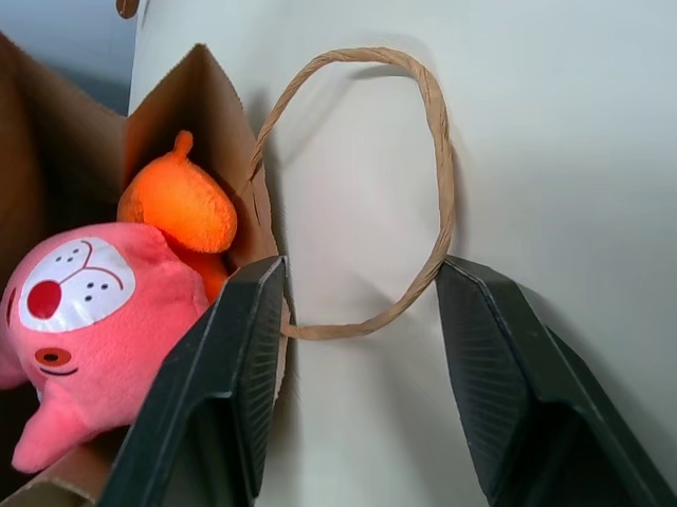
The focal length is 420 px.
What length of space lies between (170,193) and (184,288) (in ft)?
0.134

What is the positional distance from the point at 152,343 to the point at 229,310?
0.093 metres

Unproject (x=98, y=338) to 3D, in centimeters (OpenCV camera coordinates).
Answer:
(-7.9, 2.9, 14.0)

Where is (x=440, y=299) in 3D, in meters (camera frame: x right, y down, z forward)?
(0.025, 0.011, 0.098)

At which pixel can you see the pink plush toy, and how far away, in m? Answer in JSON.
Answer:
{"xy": [78, 318], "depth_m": 0.139}

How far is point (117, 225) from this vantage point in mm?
163

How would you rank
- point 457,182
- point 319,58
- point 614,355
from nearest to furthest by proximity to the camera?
point 614,355
point 457,182
point 319,58

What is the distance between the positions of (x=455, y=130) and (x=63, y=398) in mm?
151

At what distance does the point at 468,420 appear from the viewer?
7.9cm

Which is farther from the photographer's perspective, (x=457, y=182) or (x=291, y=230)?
(x=291, y=230)

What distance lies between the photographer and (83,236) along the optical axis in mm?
156

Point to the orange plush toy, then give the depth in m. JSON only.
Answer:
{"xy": [182, 204], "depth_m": 0.169}

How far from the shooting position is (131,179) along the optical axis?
19.0 centimetres

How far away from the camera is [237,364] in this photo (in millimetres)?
61

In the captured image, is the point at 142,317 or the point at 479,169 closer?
the point at 479,169

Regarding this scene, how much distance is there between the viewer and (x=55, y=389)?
14.1cm

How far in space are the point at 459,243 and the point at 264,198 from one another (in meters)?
0.098

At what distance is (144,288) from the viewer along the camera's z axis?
15.0cm

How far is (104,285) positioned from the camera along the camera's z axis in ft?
0.476
